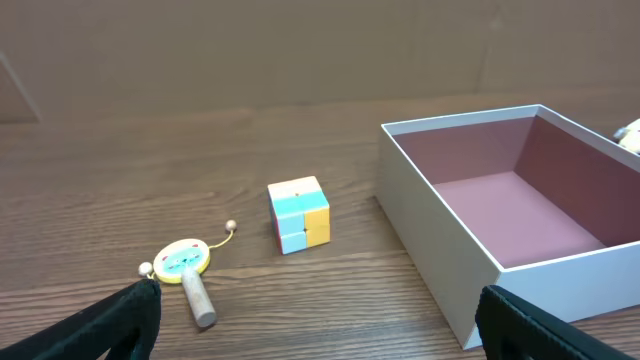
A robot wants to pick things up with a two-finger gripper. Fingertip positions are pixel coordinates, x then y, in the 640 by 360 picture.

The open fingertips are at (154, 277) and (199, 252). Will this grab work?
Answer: No

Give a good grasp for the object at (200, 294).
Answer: [[148, 297], [224, 240]]

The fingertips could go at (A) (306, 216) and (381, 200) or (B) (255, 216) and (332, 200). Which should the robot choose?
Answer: B

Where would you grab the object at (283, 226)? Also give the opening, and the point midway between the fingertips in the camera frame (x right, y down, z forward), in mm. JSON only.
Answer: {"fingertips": [[263, 227], [333, 211]], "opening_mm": 71, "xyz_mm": [-23, 38, 322]}

